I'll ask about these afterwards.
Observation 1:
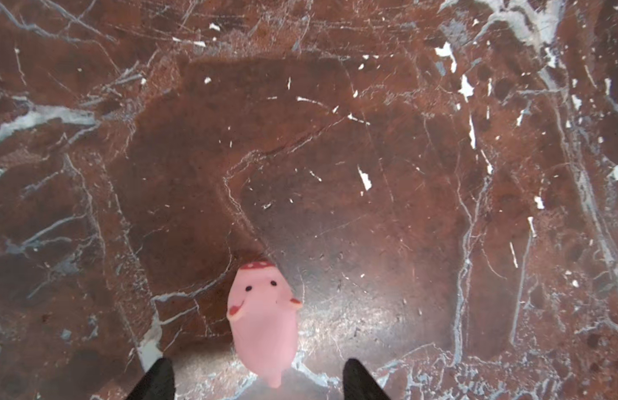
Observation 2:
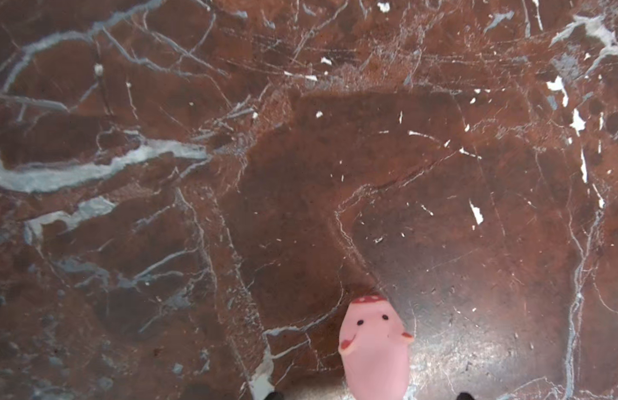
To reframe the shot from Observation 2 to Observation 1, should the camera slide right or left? right
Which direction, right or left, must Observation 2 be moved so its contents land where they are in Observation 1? left
